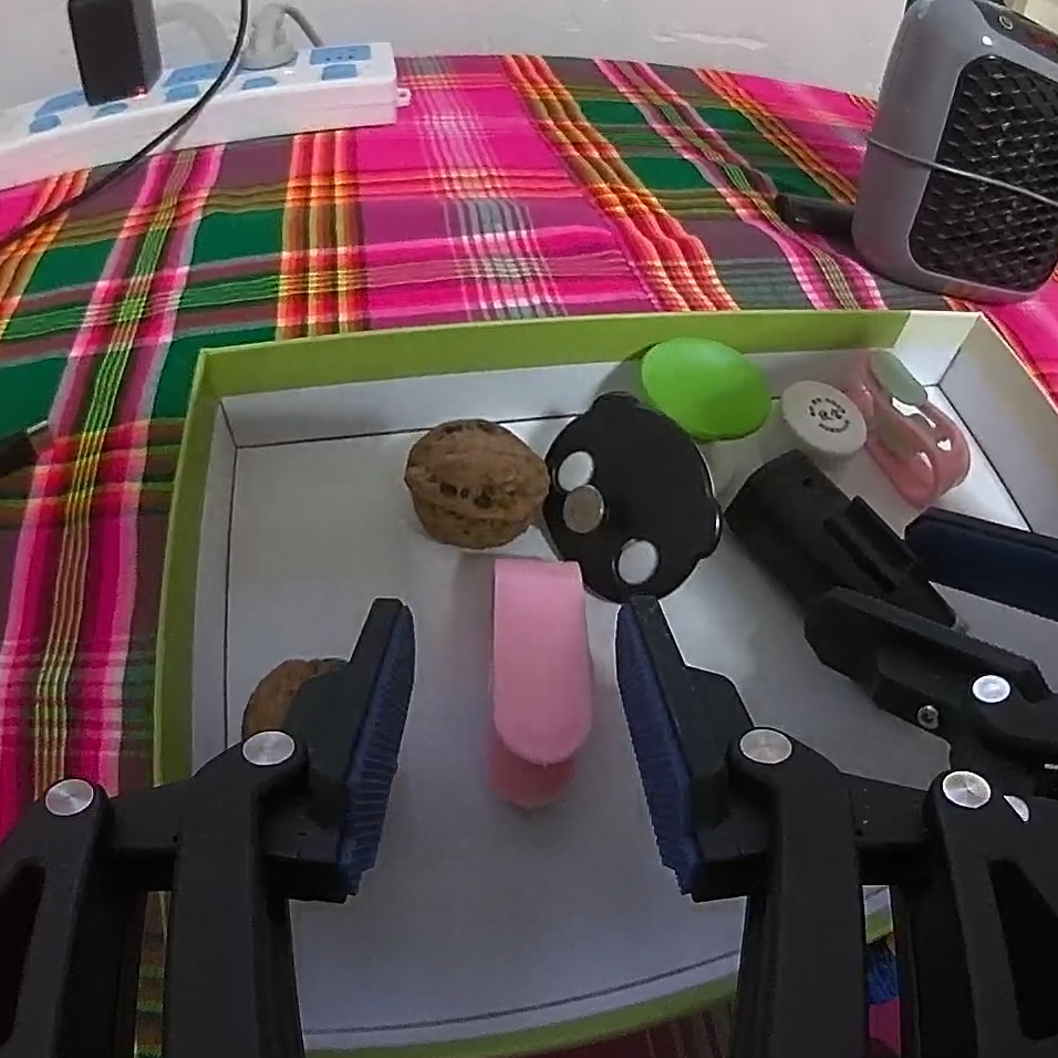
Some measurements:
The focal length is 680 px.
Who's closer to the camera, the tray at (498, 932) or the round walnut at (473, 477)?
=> the tray
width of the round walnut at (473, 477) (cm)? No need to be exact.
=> ~3 centimetres
